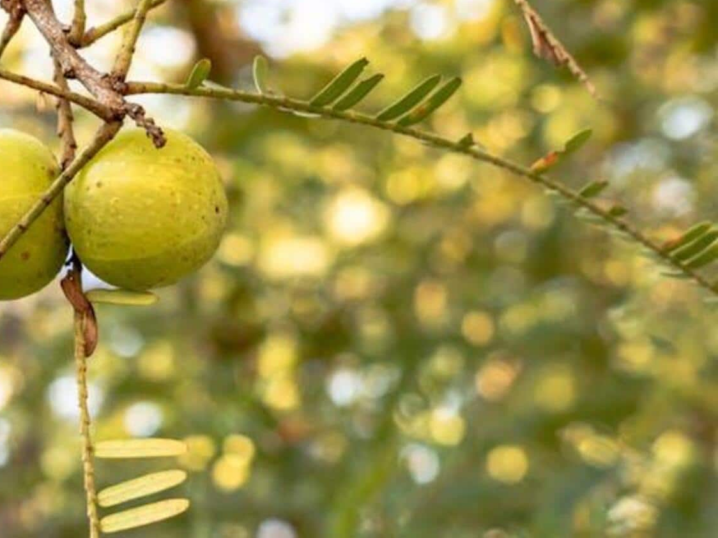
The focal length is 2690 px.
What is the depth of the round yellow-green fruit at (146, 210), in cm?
46.2
